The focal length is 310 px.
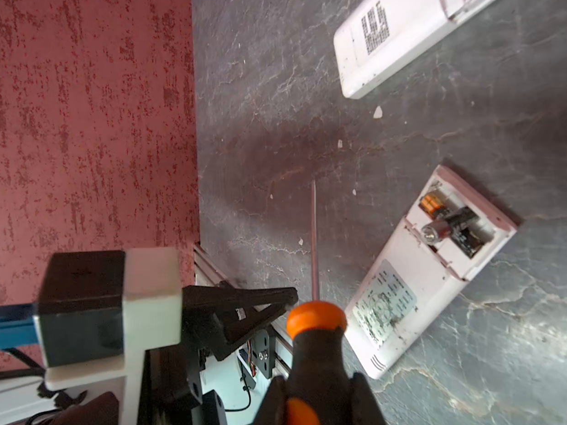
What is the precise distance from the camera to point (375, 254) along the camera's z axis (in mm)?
245

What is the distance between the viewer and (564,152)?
0.133 metres

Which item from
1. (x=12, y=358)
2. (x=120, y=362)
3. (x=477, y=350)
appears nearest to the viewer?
(x=120, y=362)

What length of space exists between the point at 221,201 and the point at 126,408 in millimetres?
430

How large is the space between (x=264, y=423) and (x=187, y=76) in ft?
2.415

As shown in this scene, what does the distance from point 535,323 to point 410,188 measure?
103mm

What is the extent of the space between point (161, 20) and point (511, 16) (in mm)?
685

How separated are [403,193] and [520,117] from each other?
0.275 feet

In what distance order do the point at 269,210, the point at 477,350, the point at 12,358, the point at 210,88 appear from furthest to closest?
the point at 12,358
the point at 210,88
the point at 269,210
the point at 477,350

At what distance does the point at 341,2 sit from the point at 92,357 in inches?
11.15

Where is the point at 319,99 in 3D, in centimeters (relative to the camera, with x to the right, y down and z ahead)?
(3.6, -10.1, 29.3)

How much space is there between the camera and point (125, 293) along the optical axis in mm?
119

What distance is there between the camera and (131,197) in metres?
0.685

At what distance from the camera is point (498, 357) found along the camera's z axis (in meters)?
0.166

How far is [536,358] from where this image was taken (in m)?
0.149

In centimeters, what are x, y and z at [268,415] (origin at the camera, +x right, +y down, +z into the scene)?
(-0.3, 4.6, 7.4)

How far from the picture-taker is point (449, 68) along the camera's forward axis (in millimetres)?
179

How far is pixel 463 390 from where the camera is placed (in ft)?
0.610

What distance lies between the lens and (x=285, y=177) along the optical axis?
0.363m

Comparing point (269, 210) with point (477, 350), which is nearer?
point (477, 350)

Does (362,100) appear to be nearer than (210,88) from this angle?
Yes

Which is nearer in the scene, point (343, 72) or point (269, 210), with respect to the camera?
point (343, 72)

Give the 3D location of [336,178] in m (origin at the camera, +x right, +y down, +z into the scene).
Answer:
(0.050, -0.029, 0.281)
